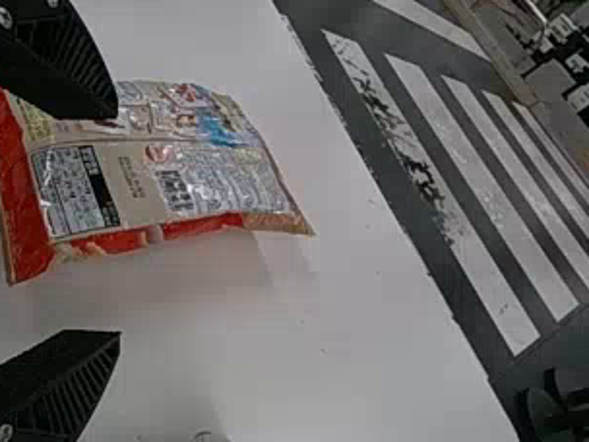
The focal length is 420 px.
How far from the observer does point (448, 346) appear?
46.5cm

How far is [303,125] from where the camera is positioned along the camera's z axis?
0.52 meters

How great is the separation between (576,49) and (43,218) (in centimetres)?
921.2

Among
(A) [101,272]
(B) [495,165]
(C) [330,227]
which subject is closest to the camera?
(A) [101,272]

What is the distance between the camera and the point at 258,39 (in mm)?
571

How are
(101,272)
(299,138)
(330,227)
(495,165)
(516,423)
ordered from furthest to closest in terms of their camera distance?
(495,165) → (516,423) → (299,138) → (330,227) → (101,272)

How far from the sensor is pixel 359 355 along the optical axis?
376 mm

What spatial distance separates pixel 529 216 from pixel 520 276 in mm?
925

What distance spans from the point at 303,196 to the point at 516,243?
9.354ft

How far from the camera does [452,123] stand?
11.194 feet

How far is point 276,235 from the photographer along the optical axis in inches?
15.41

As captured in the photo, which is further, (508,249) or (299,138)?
(508,249)

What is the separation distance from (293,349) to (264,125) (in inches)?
10.00

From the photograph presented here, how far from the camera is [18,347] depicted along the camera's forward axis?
0.721 ft

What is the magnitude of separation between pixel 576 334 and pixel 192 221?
3100 millimetres

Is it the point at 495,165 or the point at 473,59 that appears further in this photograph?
the point at 473,59

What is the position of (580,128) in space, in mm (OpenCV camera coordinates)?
(4239, -1373, 6458)

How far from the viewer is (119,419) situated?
23.3cm

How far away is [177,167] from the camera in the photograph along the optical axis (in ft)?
0.91

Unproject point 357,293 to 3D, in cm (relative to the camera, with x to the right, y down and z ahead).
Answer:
(6.1, 7.2, 41.9)

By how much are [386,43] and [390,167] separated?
1635mm

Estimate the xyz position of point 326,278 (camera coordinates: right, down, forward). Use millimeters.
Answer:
(30, 54, 404)

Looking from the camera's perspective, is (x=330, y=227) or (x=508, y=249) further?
(x=508, y=249)
